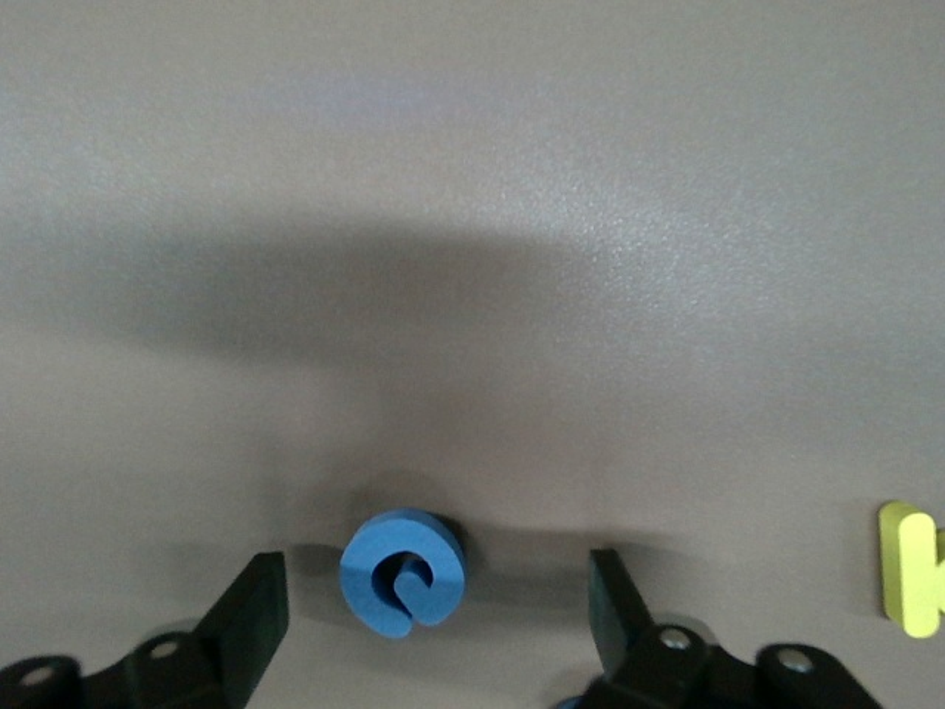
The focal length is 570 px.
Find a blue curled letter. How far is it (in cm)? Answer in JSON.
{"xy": [402, 570], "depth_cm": 14.6}
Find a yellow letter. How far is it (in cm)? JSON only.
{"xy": [911, 567], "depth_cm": 14.1}
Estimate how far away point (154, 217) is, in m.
0.14
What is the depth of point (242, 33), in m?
0.13
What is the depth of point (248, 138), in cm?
13.6
